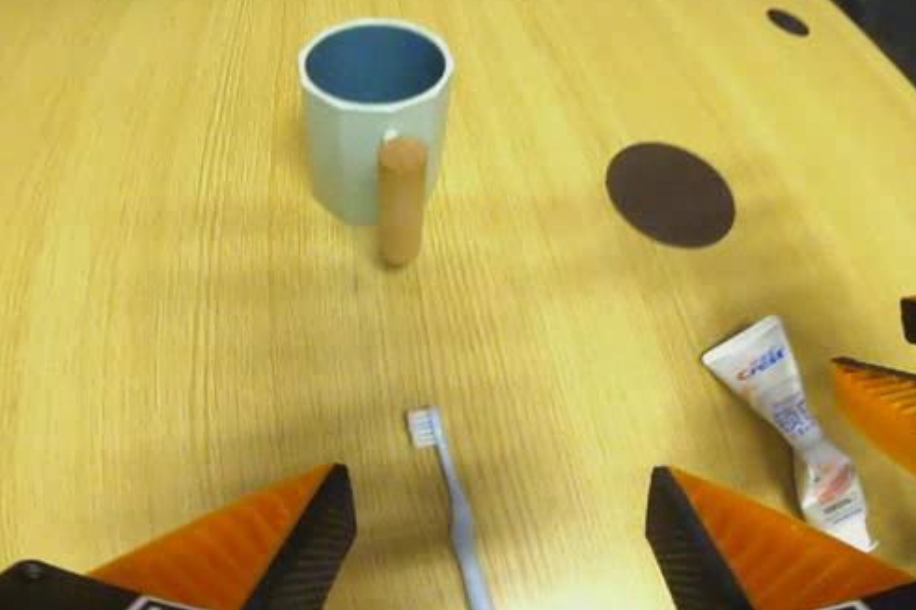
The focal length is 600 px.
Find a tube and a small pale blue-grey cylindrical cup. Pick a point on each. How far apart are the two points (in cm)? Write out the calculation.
Tube: pixel (752, 362), depth: about 29.6 cm
Small pale blue-grey cylindrical cup: pixel (379, 64), depth: about 31.7 cm
Difference in the image plane: about 27.6 cm
Depth difference = 31.7 - 29.6 = 2.1 cm
Distance = sqrt(difference in the image plane^2 + depth difference^2) = sqrt(27.6^2 + 2.1^2) = 27.7 cm
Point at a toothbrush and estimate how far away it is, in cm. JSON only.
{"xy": [428, 437], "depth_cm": 26.1}
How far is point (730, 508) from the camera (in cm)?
11.4
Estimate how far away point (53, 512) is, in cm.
19.9
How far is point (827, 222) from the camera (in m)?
0.382
